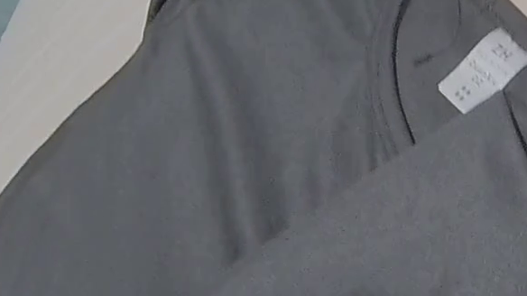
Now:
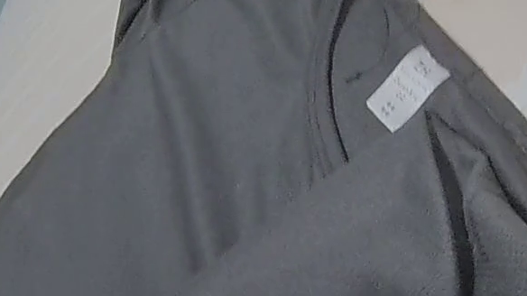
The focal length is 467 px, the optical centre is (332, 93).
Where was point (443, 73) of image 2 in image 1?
[525, 58]
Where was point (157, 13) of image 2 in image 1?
out of view
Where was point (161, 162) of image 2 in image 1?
[198, 143]
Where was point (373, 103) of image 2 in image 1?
[445, 86]
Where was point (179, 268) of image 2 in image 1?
[216, 256]
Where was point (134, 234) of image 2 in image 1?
[164, 217]
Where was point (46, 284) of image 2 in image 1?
[62, 266]
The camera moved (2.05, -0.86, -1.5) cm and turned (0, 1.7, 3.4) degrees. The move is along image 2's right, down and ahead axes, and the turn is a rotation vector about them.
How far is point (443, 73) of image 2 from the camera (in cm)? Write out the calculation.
In image 1: (525, 58)
Lens distortion: too large to triangulate
Estimated depth ≈ 17.7 cm
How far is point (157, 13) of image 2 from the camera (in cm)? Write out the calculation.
In image 1: out of view, so can't triangulate
Estimated depth ≈ 35.6 cm
